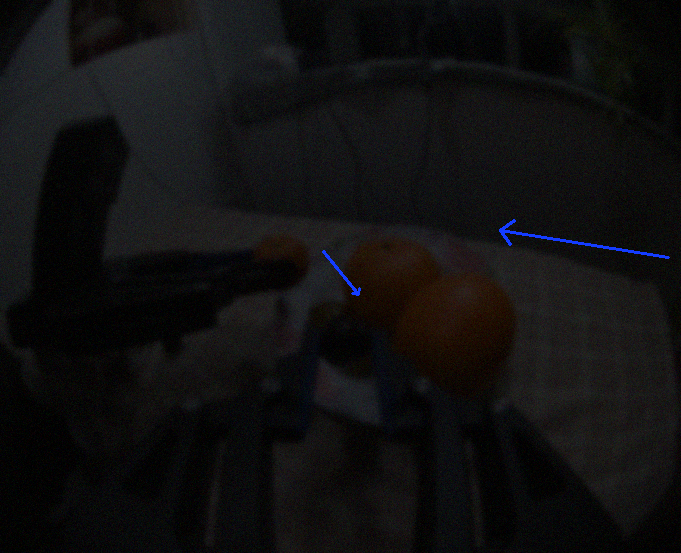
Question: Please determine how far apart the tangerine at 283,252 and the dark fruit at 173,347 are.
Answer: Roughly 155 mm

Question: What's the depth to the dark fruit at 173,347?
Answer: Roughly 203 mm

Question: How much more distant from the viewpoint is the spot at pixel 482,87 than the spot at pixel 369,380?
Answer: Roughly 101 mm

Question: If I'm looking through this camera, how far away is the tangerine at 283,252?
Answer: Roughly 163 mm

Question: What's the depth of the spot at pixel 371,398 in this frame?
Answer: Roughly 142 mm

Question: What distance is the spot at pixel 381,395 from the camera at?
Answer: Roughly 83 mm

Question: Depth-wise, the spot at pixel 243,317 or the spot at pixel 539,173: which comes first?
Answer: The spot at pixel 243,317

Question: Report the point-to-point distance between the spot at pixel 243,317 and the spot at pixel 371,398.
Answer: Roughly 148 mm

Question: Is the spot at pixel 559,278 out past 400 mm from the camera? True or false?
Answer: False

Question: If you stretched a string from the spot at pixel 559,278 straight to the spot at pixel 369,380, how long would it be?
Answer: Roughly 216 mm

